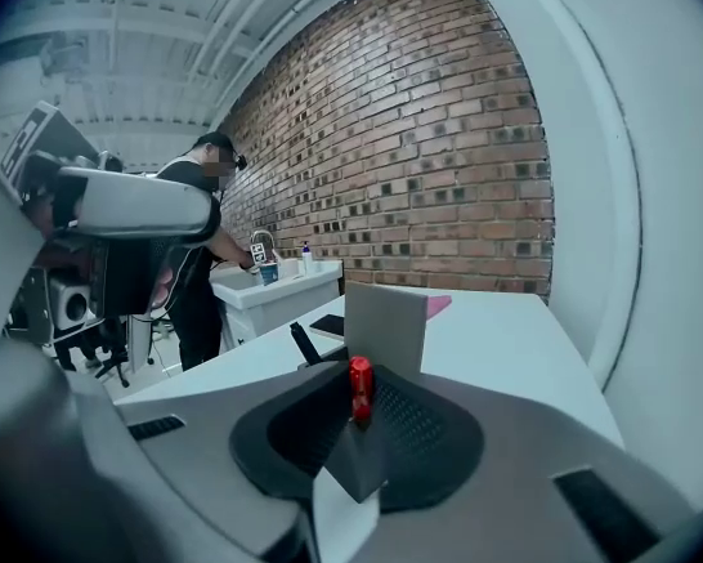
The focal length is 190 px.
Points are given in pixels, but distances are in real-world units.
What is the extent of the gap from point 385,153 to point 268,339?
759 mm

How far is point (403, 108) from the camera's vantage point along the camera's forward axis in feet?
1.900

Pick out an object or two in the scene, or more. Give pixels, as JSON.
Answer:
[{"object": "grey pen holder", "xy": [386, 318]}]

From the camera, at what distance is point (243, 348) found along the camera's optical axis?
1.226 feet

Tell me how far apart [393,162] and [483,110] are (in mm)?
380

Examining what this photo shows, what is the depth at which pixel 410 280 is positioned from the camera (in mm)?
752

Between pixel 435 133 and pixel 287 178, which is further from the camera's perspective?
pixel 287 178

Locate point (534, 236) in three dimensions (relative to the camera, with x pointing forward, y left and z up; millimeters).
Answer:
(439, -560, 135)

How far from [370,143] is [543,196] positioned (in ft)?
2.228

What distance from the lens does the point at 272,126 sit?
1098 mm

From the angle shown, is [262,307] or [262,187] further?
[262,187]

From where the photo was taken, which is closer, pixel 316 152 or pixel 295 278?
pixel 295 278

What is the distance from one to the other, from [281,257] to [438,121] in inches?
46.23

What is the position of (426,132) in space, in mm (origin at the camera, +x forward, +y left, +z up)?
(559, -263, 541)

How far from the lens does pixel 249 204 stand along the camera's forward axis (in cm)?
147.2

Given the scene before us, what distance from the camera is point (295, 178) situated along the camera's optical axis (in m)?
1.042

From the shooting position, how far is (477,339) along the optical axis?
1.033 feet

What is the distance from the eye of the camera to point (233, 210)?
1.712 m
